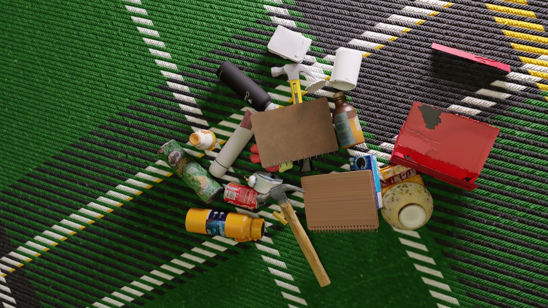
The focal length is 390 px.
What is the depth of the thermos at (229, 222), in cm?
119.4
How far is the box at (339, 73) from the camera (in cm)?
109.5
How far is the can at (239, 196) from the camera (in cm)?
118.0
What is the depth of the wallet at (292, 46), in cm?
115.8
